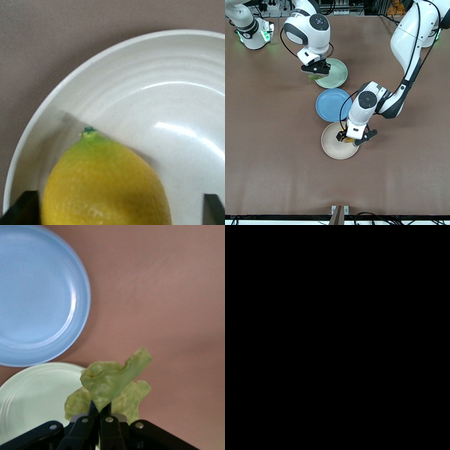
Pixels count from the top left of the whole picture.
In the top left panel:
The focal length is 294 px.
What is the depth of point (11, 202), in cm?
14.6
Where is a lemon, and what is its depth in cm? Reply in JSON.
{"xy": [106, 204], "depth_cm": 12.1}
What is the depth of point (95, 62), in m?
0.14
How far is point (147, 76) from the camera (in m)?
0.17
